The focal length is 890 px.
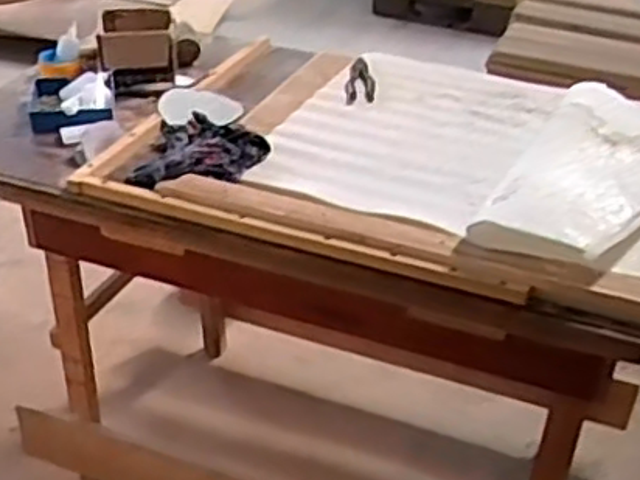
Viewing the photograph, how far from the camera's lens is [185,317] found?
218.9 centimetres

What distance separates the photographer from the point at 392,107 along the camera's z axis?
5.133ft

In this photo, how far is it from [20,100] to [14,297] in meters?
1.176

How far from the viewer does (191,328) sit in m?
2.197

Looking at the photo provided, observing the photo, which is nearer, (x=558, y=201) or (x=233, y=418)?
(x=558, y=201)

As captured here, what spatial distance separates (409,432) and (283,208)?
89.6 cm

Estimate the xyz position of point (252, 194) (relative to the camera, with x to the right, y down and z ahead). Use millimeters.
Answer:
(-97, -64, 1283)

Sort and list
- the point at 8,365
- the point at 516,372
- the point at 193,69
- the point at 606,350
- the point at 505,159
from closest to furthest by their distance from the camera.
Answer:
the point at 606,350 → the point at 516,372 → the point at 505,159 → the point at 193,69 → the point at 8,365

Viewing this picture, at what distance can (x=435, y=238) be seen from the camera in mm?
1218

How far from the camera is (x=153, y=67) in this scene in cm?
163.6

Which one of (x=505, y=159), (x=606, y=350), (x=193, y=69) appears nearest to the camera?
(x=606, y=350)

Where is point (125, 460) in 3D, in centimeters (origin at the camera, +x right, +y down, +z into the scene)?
(-36.3, 41.0, 164.5)

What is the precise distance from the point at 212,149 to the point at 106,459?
692 mm

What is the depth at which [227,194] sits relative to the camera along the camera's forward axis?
50.95 inches

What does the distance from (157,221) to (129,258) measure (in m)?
0.247

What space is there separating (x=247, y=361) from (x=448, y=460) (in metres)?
0.568

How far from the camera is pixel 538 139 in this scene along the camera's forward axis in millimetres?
1421

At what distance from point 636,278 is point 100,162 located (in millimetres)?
793

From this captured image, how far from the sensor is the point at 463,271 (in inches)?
46.92

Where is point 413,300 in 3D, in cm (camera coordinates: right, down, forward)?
(13.0, 8.4, 123.7)

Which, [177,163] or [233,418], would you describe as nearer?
[177,163]

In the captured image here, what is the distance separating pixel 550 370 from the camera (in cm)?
118.6

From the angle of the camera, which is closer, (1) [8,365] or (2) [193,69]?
(2) [193,69]
